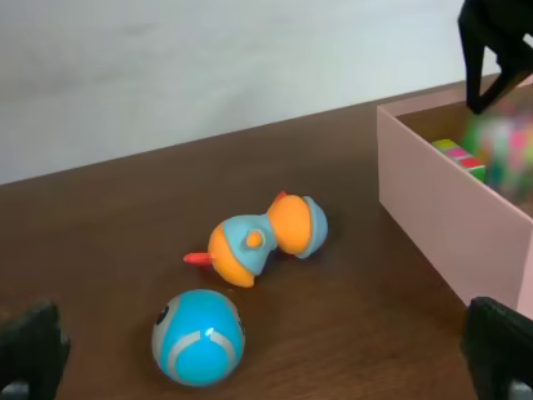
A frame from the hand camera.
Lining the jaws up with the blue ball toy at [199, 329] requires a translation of four centimetres left and twelve centimetres down.
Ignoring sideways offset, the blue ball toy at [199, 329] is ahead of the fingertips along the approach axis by eleven centimetres.
